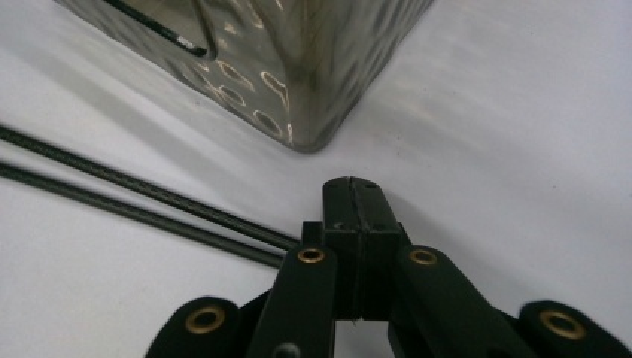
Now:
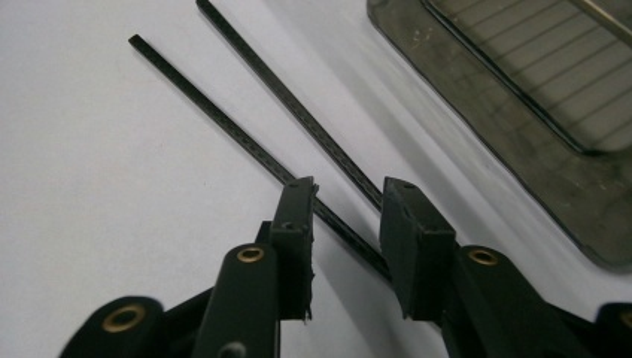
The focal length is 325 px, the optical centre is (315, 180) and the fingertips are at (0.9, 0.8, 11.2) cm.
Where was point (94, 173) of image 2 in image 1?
out of view
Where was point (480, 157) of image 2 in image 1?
[190, 96]
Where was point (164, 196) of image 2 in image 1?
out of view
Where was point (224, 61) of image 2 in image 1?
out of view
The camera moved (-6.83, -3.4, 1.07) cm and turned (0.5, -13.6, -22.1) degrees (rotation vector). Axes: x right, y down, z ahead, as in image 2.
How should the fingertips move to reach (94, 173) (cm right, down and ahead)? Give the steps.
Same point in image 1: out of view, so can't triangulate
Estimated depth ≈ 14.0 cm
Right of the camera = (x - centre x) × depth / focal length = (94 - 315) × 14.0 / 325 = -9.5 cm
Down from the camera = (y - centre y) × depth / focal length = (173 - 180) × 14.0 / 325 = -0.3 cm
Offset = (right, down, depth) - fingertips = (-9.5, -0.3, 14.0) - (0.9, 0.8, 11.2) = (-10.4, -1.1, 2.8) cm
Between the fingers? no
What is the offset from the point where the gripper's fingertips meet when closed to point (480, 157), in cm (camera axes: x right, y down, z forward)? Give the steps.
Same point in image 1: (190, 96)
Lens distortion: small
Corrected for the turn = (190, 96) rotated by (-0.5, 13.6, 22.1) degrees = (308, 78)
Parallax in x = 308 - 480 = -172 px
Pixels from centre = 308 - 315 = -7 px
Depth = (focal length × move right - pixels from centre × move ahead) / parallax = (325 × (-6.83) - (-7) × 1.07) / (-172) = (-2219.75 - (-7.49)) / (-172) = -2212.26 / (-172) = 12.9 cm
Right of the camera = (x - centre x) × depth / focal length = (480 - 315) × 12.9 / 325 = 6.5 cm
Down from the camera = (y - centre y) × depth / focal length = (157 - 180) × 12.9 / 325 = -0.9 cm
Offset = (right, down, depth) - fingertips = (6.5, -0.9, 12.9) - (0.9, 0.8, 11.2) = (5.6, -1.7, 1.7) cm
Between the fingers? no
